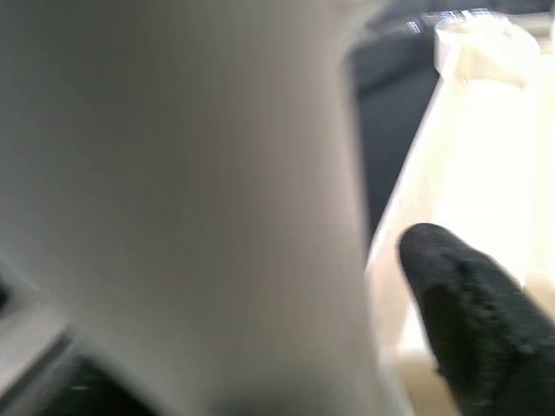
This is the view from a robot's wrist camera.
The spot at (x=472, y=265) or the spot at (x=146, y=146), farther from camera? Format: JSON
=> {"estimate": "spot at (x=472, y=265)"}
Does the camera see the spot at (x=532, y=62) at a greater distance than the spot at (x=105, y=302)? Format: JSON
=> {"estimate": true}
please estimate depth for the spot at (x=211, y=156)
(Unit: centimeters) Format: JSON
=> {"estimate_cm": 4.4}
What's the z-distance of the spot at (x=151, y=190) from the camera in centimeters? Format: JSON
=> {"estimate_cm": 4.5}
the depth at the spot at (x=411, y=273) in centimeters? Format: JSON
=> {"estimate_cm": 7.3}
